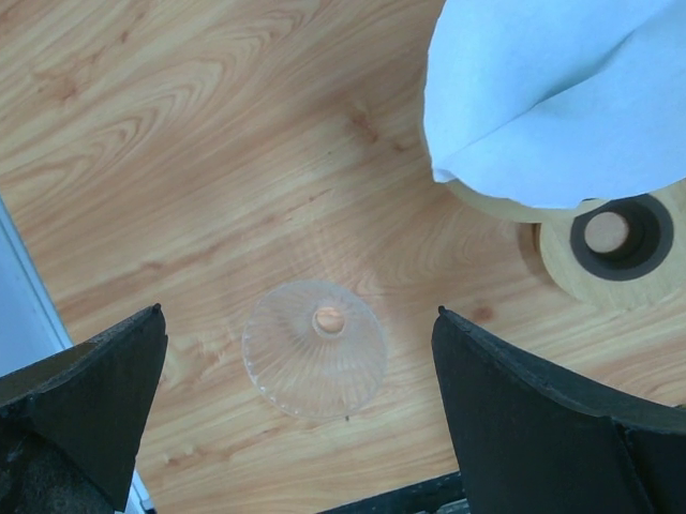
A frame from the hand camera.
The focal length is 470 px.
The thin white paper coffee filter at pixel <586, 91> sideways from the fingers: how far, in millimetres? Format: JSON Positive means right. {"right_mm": 124}
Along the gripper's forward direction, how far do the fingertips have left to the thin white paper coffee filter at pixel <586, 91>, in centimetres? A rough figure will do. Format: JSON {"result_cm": 10}
